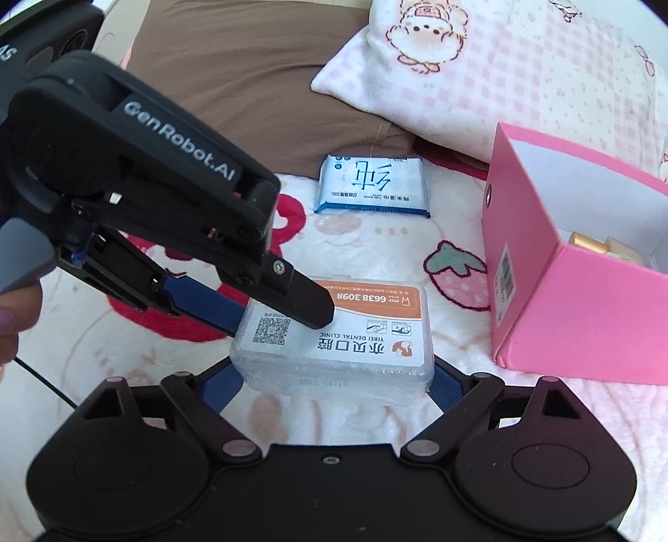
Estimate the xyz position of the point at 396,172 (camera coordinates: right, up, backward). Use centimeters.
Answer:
(7.5, 13.0, -32.6)

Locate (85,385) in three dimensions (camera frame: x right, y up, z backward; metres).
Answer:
(-0.198, -0.078, -0.185)

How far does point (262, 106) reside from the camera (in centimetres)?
36.5

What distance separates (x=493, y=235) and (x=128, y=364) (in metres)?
0.321

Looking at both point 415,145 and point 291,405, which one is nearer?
point 291,405

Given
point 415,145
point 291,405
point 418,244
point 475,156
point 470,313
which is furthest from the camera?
point 415,145

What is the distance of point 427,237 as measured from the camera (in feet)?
0.953

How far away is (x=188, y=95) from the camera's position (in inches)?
15.83

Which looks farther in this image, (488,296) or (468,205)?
(468,205)

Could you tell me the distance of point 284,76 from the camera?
13.94 inches

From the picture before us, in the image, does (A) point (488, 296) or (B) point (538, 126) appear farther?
(B) point (538, 126)

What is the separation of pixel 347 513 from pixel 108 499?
4.3 cm

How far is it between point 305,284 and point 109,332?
22.4cm

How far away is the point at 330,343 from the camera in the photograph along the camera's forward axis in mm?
115

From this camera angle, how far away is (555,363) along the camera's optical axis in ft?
0.544

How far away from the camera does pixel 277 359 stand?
11.2 centimetres

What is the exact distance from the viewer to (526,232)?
0.504 ft

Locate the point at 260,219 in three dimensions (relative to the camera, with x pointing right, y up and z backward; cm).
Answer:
(-1.6, 1.6, -7.1)

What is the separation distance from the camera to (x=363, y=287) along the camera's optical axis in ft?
0.445

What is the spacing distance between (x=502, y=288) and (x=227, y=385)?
0.181 m

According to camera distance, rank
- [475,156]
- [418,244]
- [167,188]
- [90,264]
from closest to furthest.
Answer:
[167,188] → [90,264] → [418,244] → [475,156]

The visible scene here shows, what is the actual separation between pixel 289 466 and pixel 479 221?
1.047 ft

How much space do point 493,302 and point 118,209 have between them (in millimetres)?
234
